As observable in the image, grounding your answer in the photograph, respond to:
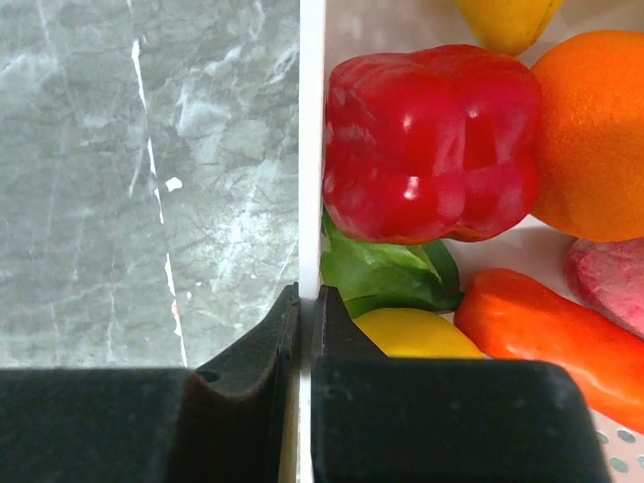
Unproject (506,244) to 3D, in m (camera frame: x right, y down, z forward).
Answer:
(0.082, 0.001, 0.192)

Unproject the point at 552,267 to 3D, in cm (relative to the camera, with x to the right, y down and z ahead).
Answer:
(10.4, 1.1, 19.3)

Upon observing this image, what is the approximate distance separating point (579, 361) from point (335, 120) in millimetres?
128

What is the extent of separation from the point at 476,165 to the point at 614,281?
89mm

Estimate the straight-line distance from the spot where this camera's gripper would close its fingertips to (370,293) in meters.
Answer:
0.036

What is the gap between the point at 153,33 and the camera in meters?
0.182

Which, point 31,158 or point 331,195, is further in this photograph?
point 31,158

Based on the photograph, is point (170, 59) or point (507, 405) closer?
point (507, 405)

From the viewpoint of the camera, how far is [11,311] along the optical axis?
0.777ft

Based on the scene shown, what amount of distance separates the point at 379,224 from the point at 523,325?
90 mm

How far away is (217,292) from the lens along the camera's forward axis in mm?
233

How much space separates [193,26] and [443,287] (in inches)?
5.95

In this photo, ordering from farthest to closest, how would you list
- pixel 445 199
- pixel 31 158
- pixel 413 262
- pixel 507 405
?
pixel 31 158 → pixel 413 262 → pixel 445 199 → pixel 507 405

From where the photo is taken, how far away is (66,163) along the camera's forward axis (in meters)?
0.204

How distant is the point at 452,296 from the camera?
0.189 m

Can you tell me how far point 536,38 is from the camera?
152 mm

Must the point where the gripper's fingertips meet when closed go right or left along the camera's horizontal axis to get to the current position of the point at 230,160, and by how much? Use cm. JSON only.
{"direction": "left", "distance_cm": 4.0}

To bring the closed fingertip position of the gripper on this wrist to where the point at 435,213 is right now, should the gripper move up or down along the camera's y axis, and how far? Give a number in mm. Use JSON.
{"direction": "up", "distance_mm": 25}

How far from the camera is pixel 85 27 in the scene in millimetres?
181

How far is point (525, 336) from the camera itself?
0.169m

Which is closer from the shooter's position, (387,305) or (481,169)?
(481,169)

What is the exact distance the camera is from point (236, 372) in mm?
75

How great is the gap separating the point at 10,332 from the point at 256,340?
0.718ft

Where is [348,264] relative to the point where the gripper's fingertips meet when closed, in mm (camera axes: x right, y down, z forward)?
(13, -9, 22)

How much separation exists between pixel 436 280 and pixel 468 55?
0.297 feet

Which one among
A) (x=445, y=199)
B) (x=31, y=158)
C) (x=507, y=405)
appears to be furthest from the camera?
(x=31, y=158)

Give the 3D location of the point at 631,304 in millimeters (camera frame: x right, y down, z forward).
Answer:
(117, 24, 161)
